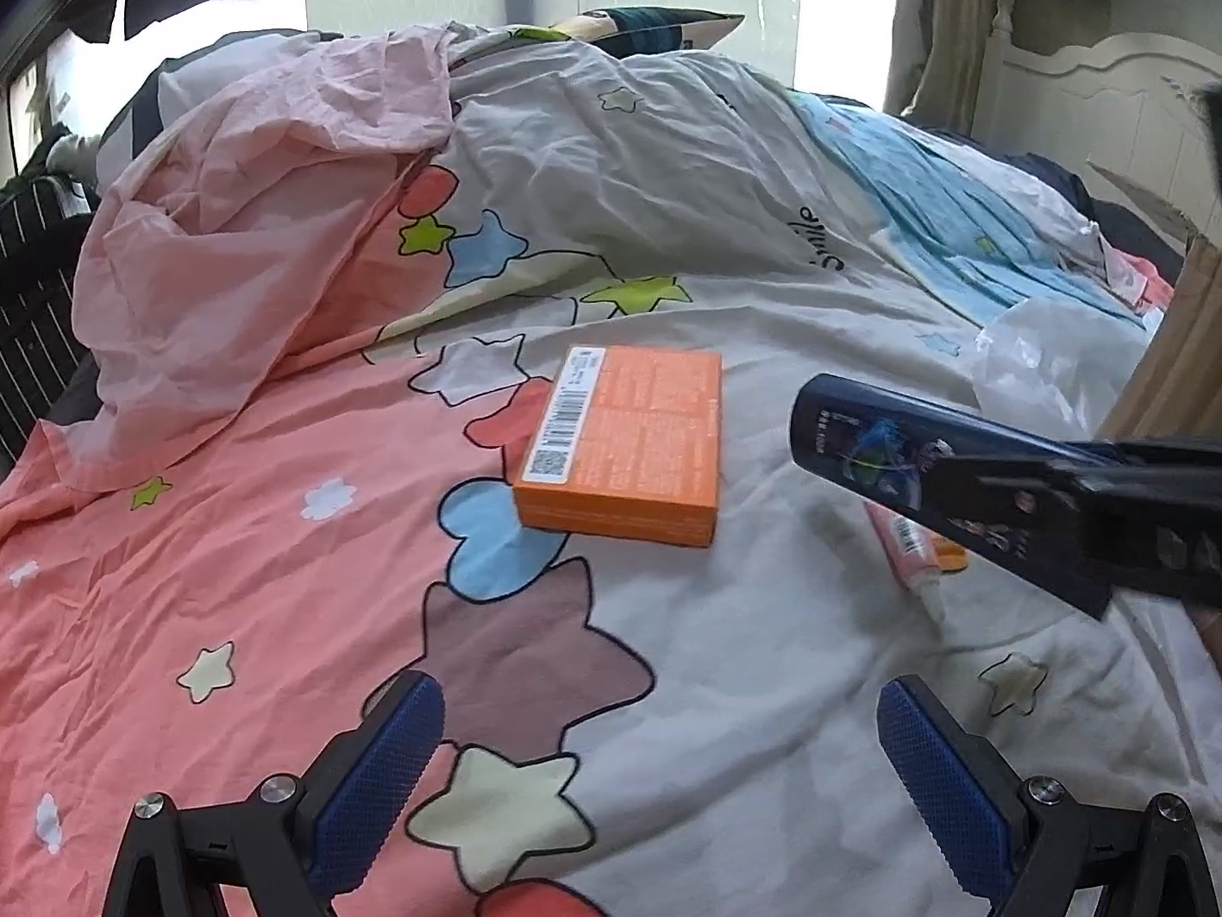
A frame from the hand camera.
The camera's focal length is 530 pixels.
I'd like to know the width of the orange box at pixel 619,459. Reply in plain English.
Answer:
I'd estimate 7 centimeters.
